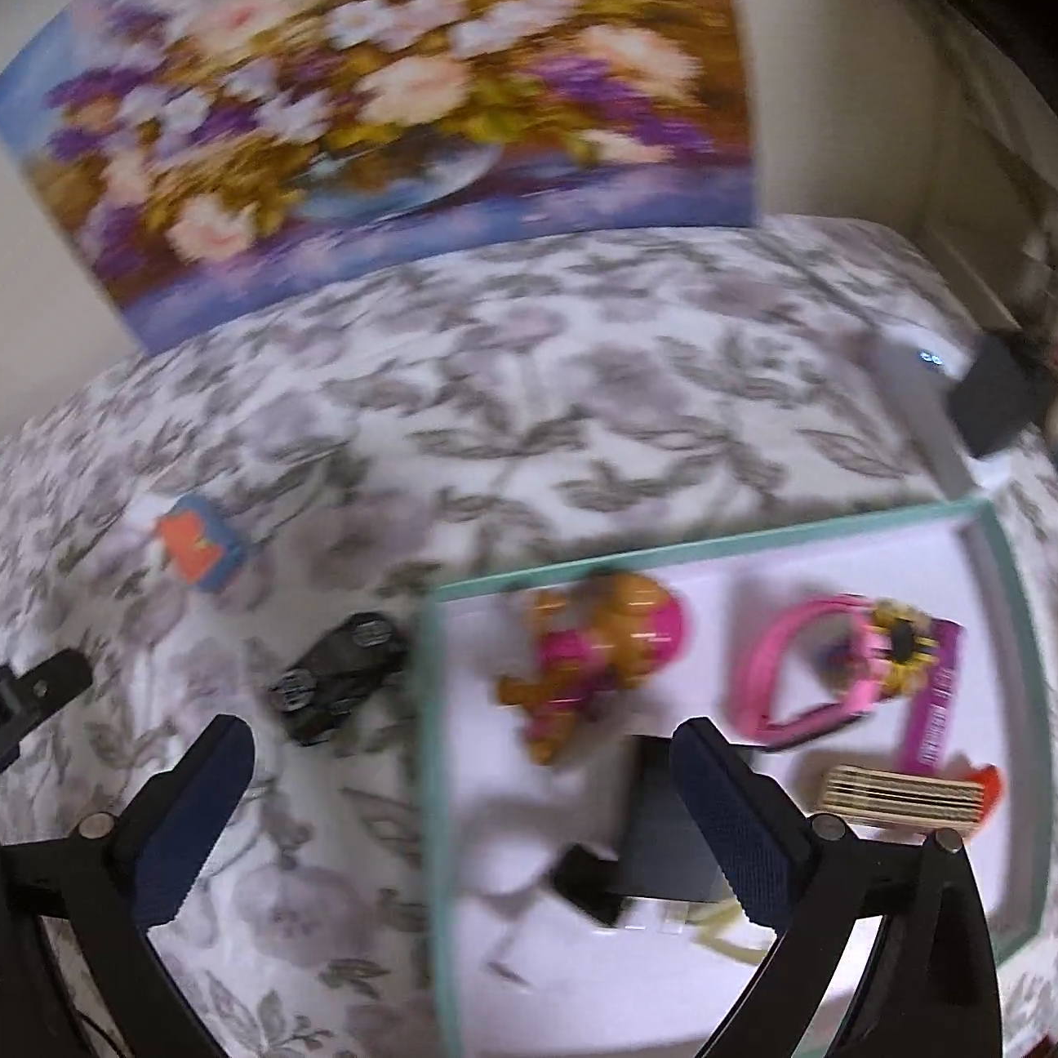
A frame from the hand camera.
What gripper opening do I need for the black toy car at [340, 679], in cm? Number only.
3.5
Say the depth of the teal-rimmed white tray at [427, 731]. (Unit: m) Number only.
0.185
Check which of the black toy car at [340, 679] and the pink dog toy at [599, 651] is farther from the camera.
black toy car
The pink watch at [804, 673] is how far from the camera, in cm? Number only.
17.3
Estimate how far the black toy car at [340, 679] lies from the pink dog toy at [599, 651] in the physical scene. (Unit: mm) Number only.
108
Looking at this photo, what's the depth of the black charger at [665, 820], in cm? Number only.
12.4
